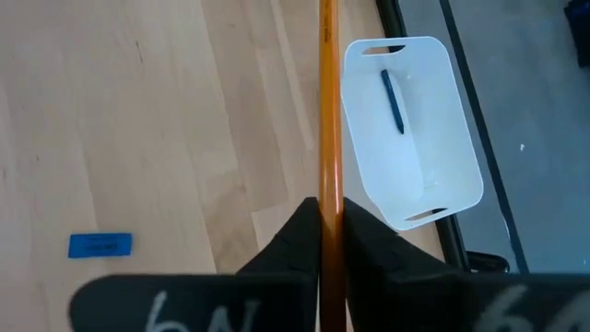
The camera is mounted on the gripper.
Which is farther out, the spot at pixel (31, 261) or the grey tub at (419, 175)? grey tub at (419, 175)
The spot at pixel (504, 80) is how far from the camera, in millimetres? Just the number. 1738
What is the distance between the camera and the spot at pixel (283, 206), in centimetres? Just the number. 33.7
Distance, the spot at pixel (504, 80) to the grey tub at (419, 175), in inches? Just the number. 70.1
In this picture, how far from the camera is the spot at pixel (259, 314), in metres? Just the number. 0.035
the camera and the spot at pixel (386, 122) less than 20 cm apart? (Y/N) N
